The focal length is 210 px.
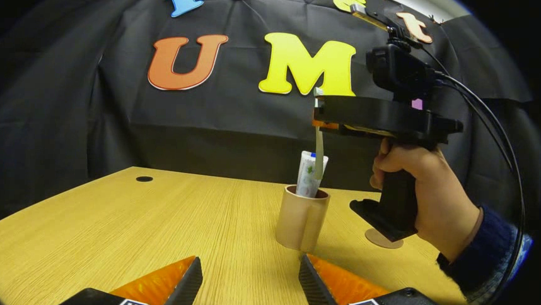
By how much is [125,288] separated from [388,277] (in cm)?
32.1

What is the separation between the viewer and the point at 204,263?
20.9cm

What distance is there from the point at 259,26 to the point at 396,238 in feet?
2.74

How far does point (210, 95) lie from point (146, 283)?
0.66m

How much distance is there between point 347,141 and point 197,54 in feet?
2.12

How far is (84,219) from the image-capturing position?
22.2 centimetres

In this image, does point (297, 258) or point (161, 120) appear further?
point (161, 120)

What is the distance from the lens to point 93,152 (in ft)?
1.85

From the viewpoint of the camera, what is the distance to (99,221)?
0.770 ft

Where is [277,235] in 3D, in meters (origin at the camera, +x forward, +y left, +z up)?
(0.303, -0.014, -0.153)

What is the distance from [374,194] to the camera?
2.317 feet

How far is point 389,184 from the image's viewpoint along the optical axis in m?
0.17

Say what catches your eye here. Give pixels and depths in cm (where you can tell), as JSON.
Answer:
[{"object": "white toothpaste tube", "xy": [306, 172], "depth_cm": 32.8}, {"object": "round brown coaster", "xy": [381, 239]}, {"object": "wooden desk", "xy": [137, 231], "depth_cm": 24.6}, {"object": "tan cup", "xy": [302, 220], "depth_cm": 27.5}]

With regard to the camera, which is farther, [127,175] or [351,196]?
[351,196]

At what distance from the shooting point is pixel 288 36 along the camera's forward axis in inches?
25.37

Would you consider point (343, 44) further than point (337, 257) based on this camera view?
Yes

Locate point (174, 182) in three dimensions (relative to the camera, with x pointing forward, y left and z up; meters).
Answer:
(0.543, 0.282, -0.094)

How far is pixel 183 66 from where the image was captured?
0.63 metres
